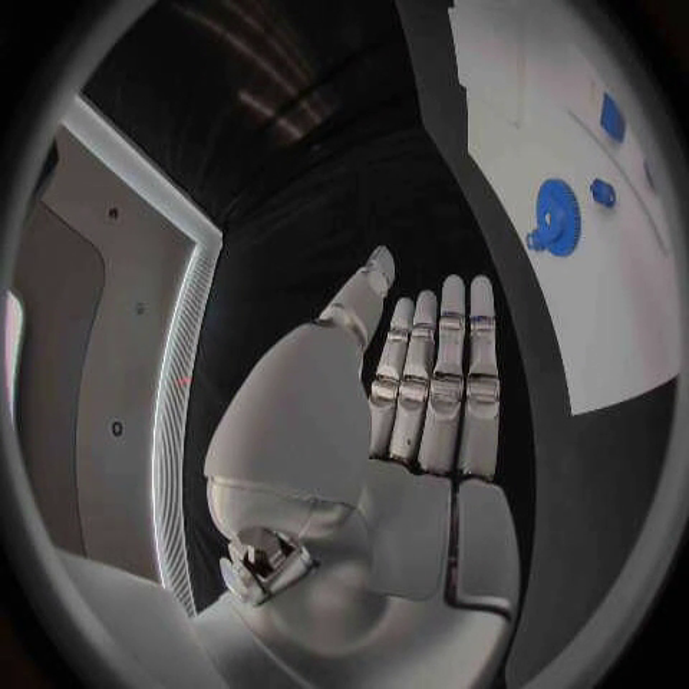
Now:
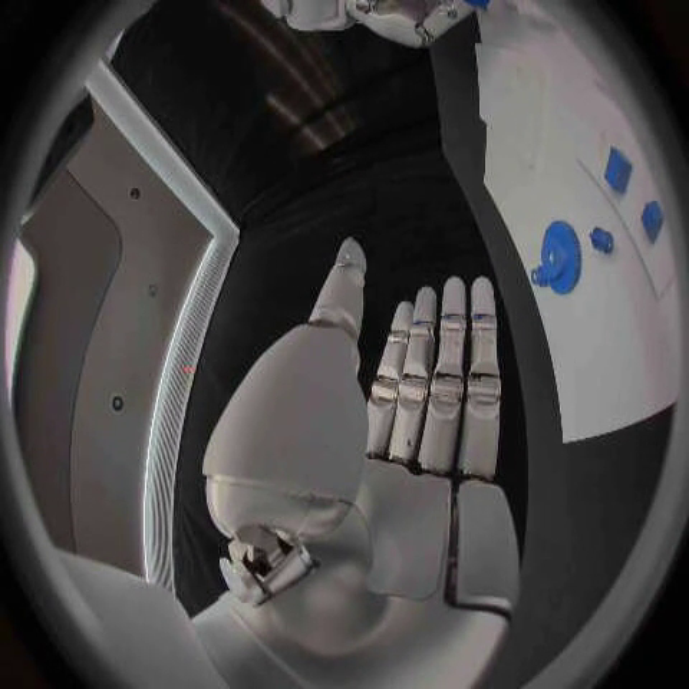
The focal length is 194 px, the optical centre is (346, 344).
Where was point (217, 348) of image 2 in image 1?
[210, 355]
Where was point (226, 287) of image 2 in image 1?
[213, 293]
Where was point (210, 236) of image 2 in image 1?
[193, 243]
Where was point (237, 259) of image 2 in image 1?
[222, 262]
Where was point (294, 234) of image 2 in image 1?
[278, 229]
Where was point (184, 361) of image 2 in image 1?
[179, 372]
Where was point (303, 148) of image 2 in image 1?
[280, 140]
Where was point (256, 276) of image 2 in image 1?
[242, 277]
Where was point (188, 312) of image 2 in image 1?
[178, 323]
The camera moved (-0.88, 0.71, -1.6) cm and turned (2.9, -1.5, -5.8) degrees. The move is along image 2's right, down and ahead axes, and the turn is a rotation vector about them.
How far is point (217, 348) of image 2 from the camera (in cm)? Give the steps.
In image 1: (210, 355)
Lens distortion: too large to triangulate
Depth ~ 124.1 cm
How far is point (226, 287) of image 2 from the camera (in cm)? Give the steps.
In image 1: (213, 293)
Lens distortion: too large to triangulate
Depth ~ 141.6 cm
